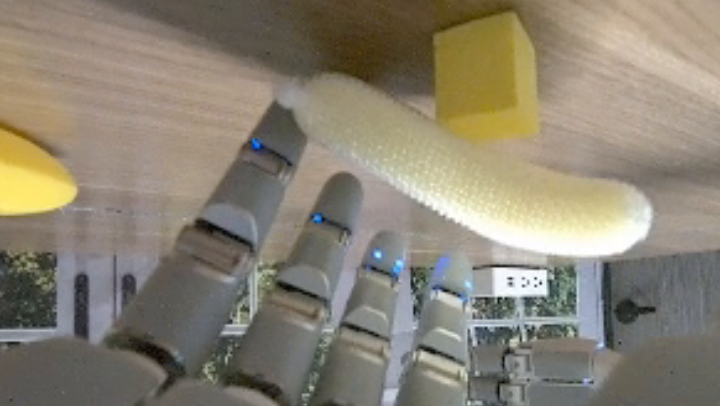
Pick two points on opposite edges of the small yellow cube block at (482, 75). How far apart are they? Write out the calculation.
Real span ~ 2.9 cm
Edge pixels: (434, 75), (538, 75)
Span in pixels = 538 - 434 = 104 px
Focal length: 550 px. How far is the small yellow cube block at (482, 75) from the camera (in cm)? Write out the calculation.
Distance = focal length * real span / span in pixels = 550 * 2.9 / 104 = 15.3 cm
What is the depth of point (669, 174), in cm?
35.3
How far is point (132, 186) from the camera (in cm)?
33.8
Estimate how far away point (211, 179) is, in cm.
32.8
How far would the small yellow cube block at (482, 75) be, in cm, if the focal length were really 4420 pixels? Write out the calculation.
Distance = focal length * real span / span in pixels = 4420 * 2.9 / 104 = 123.2 cm
